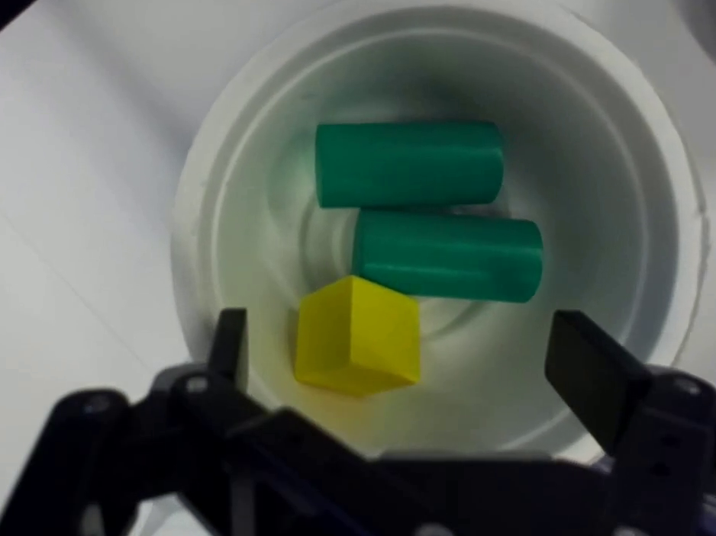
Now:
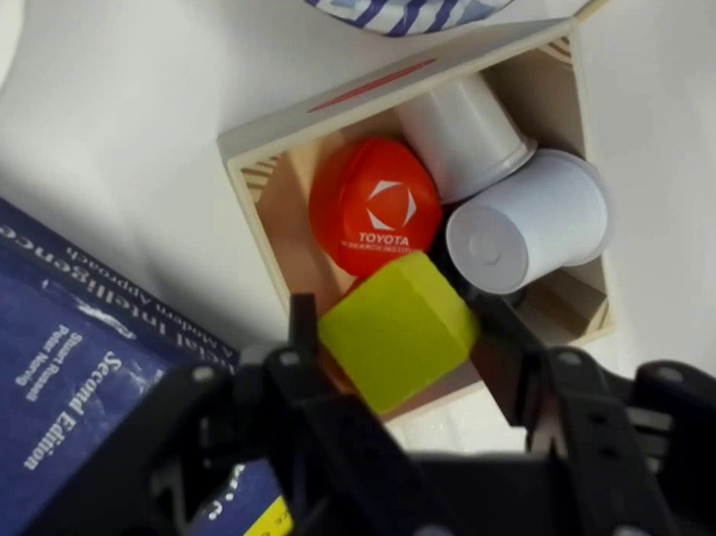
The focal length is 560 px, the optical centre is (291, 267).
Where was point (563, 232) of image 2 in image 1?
out of view
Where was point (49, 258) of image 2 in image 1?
hidden
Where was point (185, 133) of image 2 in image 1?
[713, 322]
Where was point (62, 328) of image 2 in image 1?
out of view
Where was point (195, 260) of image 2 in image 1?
out of view
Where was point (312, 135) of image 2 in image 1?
out of view
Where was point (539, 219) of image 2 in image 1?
out of view
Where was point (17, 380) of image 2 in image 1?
out of view
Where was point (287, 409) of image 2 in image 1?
on the gripper
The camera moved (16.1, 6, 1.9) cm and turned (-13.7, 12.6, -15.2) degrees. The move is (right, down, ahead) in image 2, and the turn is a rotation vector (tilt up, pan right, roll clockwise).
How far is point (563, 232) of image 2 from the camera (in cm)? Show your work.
Match in image 1: out of view, so can't triangulate
Depth ≈ 21.3 cm
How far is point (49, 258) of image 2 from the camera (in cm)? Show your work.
Match in image 1: hidden, so can't triangulate
Depth ≈ 22.3 cm
